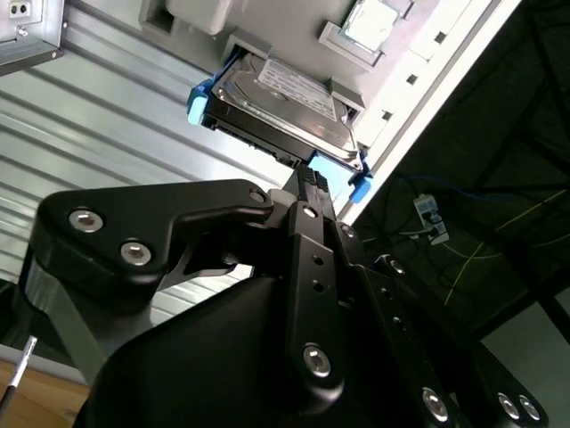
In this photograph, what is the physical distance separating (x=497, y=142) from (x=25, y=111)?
1299 millimetres

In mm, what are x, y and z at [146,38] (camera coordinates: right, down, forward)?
(-126, -160, 321)

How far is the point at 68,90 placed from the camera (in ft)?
1.156

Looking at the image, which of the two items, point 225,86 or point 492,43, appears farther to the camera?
point 492,43

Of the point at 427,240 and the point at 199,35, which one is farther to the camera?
the point at 427,240

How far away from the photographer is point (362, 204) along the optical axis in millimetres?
405

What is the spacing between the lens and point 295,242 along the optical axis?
9.9 cm

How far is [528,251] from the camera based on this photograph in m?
1.433

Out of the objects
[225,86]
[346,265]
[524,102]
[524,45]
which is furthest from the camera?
[524,102]

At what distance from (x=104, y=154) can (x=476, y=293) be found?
1.650 m

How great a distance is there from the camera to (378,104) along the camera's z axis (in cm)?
34.2

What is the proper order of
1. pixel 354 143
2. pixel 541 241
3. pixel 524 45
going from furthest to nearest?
pixel 541 241 → pixel 524 45 → pixel 354 143

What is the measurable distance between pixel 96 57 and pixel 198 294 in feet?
1.066

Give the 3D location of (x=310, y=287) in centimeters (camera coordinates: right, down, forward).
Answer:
(0.6, 1.8, 8.4)

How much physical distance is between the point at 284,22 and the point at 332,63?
2.14 inches

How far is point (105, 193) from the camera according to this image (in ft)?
0.270

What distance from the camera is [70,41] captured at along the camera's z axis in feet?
1.069

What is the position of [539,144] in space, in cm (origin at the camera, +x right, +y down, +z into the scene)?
(78.1, -20.9, 106.5)

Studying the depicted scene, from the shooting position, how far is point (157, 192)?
0.302ft

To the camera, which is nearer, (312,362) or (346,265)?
(312,362)

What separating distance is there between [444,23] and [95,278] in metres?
0.341

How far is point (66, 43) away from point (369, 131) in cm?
30.2

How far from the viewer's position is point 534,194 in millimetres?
1286
